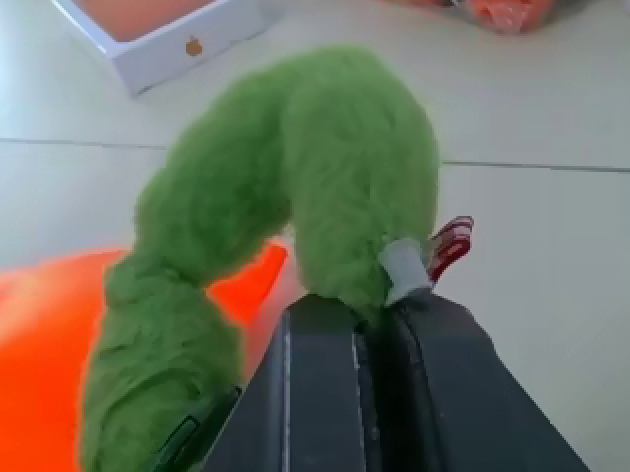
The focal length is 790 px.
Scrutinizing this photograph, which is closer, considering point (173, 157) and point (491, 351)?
point (491, 351)

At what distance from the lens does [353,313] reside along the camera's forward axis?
9.1cm

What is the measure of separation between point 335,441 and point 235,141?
0.060m

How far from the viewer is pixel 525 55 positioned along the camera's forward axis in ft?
1.164

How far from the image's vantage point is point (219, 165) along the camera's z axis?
0.115 m

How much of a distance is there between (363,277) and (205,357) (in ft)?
0.085

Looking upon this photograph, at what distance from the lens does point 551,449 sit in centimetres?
6.7

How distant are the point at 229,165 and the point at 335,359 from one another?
45mm

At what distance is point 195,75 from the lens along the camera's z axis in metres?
0.464

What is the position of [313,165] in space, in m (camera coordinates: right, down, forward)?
(0.000, -0.009, 0.102)

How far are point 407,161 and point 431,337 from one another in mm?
27

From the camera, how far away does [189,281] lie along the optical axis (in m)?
0.116

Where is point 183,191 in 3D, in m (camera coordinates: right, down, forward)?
(-0.020, -0.007, 0.117)

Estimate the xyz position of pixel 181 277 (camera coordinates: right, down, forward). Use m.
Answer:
(-0.020, 0.006, 0.116)

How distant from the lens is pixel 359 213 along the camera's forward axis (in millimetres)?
96

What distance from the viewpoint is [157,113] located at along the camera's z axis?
1.436 feet

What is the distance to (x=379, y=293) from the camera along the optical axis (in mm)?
92

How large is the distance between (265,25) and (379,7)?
2.93 inches
